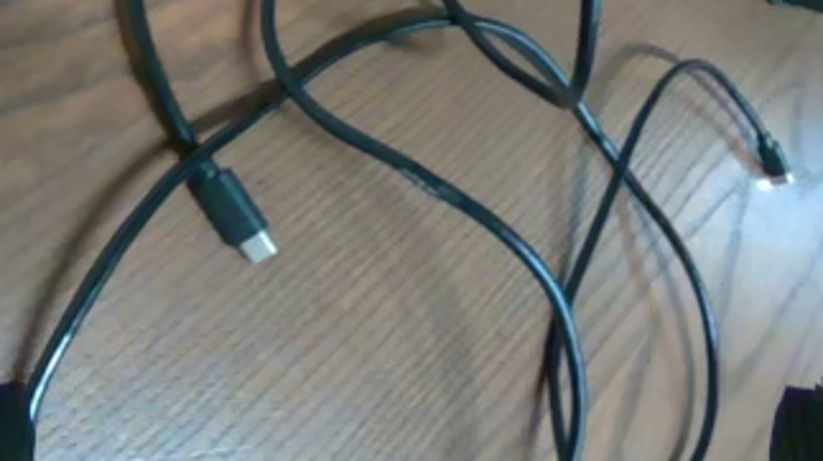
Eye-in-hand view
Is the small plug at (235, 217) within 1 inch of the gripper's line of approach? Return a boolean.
false

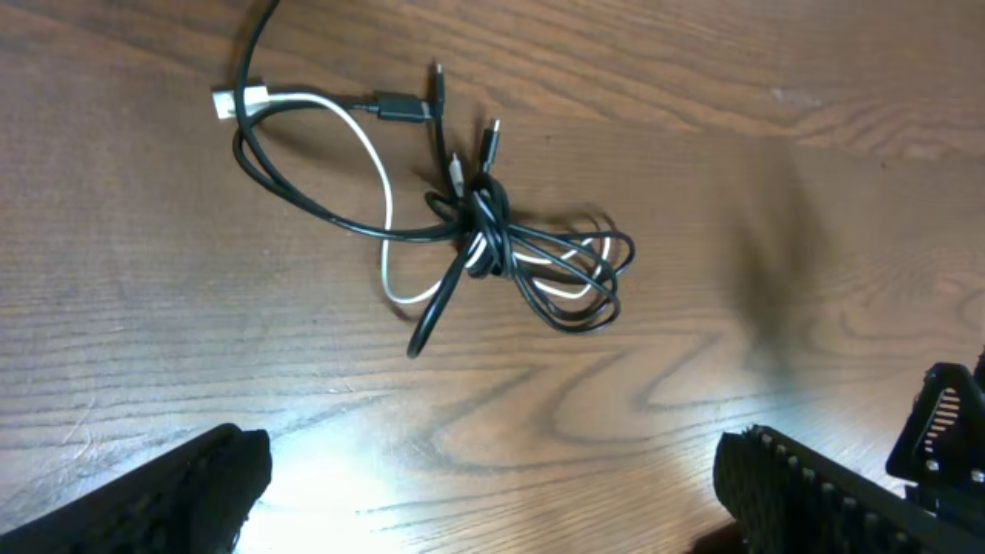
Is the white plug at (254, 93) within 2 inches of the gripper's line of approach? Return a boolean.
false

